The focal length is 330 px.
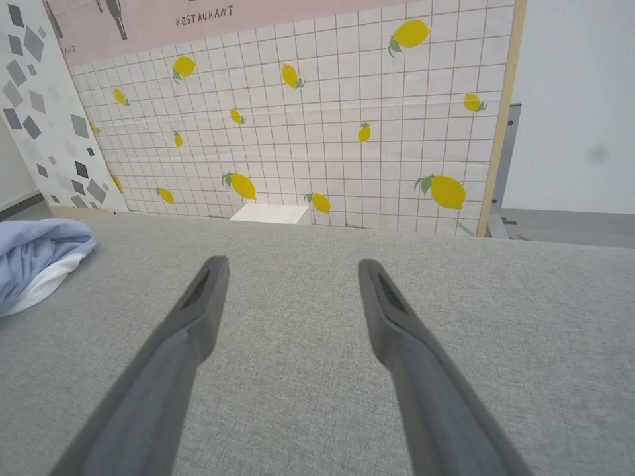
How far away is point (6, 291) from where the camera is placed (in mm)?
295

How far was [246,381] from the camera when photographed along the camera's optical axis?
224 millimetres

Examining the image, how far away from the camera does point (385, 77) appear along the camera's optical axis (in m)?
0.751

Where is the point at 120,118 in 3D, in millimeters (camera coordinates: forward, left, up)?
(1027, 666, 409)

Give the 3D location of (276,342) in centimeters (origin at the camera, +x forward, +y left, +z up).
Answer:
(25.3, 3.2, -8.2)

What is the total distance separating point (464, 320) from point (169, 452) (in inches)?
9.73

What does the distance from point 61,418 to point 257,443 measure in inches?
5.91

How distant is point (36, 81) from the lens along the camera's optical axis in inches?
41.14

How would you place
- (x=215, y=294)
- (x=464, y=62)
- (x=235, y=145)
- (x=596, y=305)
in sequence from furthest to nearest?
(x=235, y=145), (x=464, y=62), (x=596, y=305), (x=215, y=294)

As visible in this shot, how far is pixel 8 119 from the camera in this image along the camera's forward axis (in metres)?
1.201

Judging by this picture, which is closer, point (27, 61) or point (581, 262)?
point (581, 262)

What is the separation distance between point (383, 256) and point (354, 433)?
0.633 feet

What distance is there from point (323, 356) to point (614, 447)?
165mm

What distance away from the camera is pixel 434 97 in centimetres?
74.4

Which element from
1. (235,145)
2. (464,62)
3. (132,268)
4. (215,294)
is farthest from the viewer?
(235,145)

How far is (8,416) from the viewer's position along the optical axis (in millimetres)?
213

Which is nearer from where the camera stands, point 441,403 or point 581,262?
point 441,403

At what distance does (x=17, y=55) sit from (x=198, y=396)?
1477 mm

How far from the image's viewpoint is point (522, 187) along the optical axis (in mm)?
953

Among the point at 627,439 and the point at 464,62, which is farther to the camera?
the point at 464,62

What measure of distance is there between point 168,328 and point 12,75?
1.616 m

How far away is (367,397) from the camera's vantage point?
0.209 metres

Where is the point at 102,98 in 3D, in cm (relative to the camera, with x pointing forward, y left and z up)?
(100.8, 72.1, 47.1)
